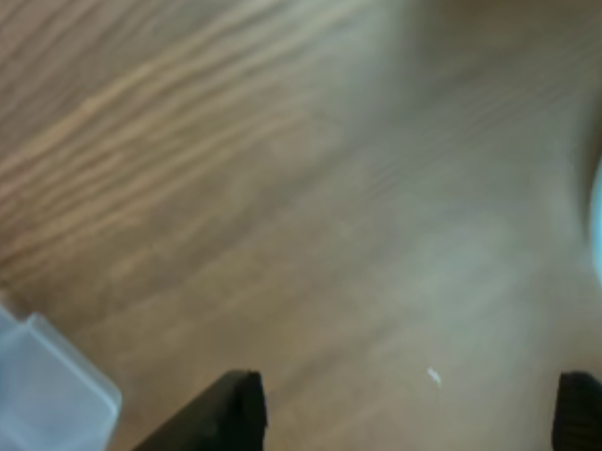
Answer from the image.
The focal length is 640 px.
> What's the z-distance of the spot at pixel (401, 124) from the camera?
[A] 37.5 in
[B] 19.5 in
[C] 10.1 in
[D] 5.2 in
C
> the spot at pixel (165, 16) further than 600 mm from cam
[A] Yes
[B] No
B
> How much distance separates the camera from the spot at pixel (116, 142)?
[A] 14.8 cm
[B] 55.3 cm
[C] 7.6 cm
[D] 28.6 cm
D
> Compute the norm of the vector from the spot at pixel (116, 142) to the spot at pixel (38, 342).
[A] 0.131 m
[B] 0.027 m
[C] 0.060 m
A
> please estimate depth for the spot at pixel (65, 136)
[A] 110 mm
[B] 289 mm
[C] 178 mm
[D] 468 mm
B
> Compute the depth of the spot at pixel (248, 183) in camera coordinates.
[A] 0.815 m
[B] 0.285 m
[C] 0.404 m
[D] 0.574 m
B
